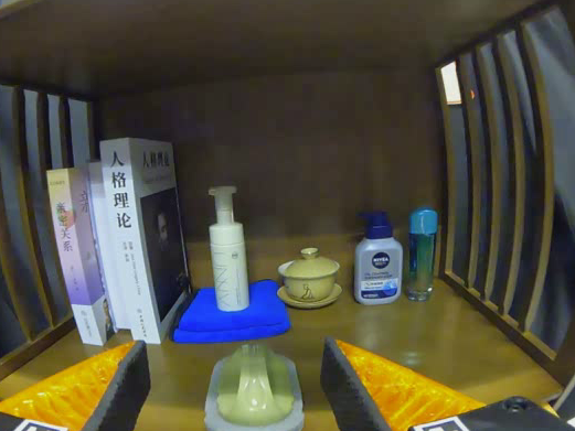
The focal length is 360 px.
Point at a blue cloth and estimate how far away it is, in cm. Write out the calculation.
Pixel: (210, 325)
Edge pixels: (180, 319), (285, 306)
Apparent size = sqrt((285 - 180)^2 + (319 - 306)^2) = 106 px
Physical size ≈ 12.4 cm
Depth = focal length * physical size / apparent size = 360 * 12.4 / 106 = 42.1 cm
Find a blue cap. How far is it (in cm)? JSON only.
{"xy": [425, 218], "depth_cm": 40.0}
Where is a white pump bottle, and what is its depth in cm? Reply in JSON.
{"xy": [224, 232], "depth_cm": 42.8}
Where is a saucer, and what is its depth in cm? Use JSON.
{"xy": [317, 303], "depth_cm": 43.0}
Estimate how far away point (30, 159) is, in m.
0.396
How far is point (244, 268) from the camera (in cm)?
44.0
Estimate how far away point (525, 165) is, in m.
0.277
